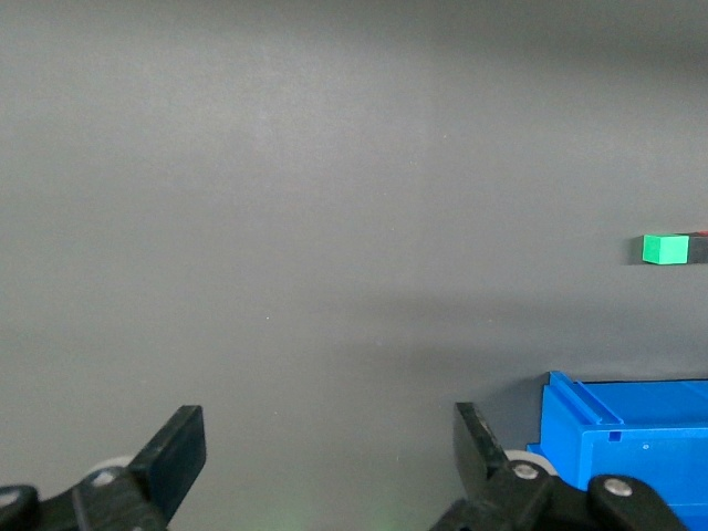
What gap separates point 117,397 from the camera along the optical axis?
61.5 centimetres

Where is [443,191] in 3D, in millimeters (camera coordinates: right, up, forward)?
(112, 103, 562)

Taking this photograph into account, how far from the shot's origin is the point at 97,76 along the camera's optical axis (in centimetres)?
53.6

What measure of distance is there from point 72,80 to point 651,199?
763mm

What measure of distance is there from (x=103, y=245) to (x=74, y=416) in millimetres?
261

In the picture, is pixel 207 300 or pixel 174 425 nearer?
pixel 174 425

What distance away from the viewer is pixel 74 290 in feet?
1.924

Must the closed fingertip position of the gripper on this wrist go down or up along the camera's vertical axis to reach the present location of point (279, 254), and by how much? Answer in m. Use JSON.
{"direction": "up", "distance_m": 0.083}

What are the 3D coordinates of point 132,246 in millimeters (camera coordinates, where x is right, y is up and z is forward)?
(-304, 33, 576)

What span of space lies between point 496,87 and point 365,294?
314mm

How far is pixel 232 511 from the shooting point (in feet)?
2.129

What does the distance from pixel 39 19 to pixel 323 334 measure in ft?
1.739

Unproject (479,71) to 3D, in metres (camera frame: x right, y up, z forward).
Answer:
(0.153, 0.249, 0.534)

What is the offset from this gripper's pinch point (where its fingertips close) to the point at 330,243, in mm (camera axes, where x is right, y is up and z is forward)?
(-26, 97, 410)

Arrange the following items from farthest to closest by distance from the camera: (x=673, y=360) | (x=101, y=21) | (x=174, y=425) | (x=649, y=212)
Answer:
(x=673, y=360) → (x=649, y=212) → (x=101, y=21) → (x=174, y=425)

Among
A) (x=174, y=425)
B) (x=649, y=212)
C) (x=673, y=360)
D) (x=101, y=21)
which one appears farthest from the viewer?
(x=673, y=360)

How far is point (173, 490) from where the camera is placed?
0.126 metres

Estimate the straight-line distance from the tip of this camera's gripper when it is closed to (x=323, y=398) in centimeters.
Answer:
46.7

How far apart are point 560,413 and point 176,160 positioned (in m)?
0.596

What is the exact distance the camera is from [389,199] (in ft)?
1.852

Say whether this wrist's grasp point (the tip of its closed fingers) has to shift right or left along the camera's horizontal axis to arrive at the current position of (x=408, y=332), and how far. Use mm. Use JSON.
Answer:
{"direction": "right", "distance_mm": 81}

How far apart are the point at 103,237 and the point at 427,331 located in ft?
1.505

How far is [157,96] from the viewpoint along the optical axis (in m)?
0.541

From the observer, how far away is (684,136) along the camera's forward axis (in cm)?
54.7

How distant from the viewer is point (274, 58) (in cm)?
53.2

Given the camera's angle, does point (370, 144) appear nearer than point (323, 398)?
Yes

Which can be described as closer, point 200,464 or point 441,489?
point 200,464
